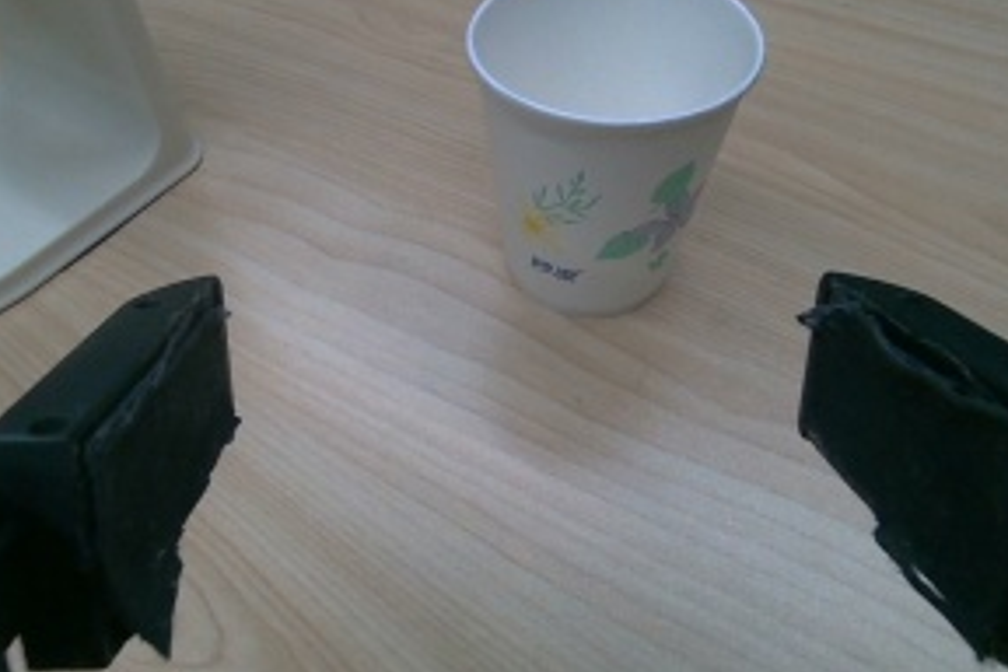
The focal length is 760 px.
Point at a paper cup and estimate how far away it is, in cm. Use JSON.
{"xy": [617, 127], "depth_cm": 16.8}
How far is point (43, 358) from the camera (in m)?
0.227
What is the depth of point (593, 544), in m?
0.183
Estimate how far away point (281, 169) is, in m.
0.281
